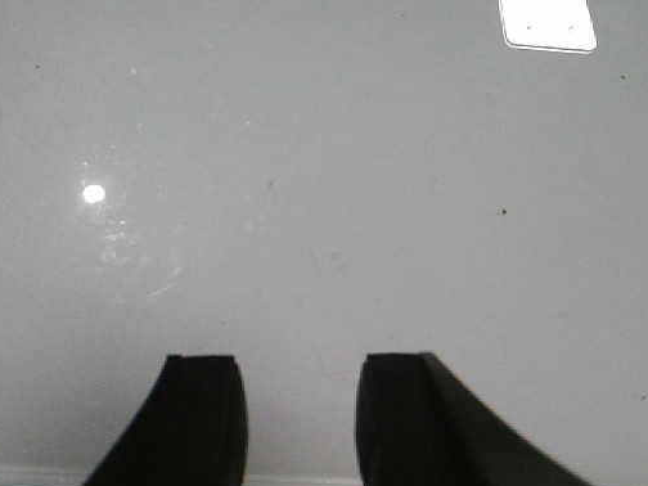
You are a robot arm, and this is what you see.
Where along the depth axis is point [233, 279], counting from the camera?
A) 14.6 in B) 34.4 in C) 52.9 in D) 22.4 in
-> A
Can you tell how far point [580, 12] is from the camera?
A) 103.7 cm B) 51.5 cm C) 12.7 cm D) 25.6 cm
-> B
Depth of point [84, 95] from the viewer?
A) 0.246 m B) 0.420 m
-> B
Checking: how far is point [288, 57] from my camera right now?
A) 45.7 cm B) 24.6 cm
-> A
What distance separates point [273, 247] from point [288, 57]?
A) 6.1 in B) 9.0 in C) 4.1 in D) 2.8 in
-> A
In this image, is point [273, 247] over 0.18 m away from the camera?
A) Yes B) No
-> A
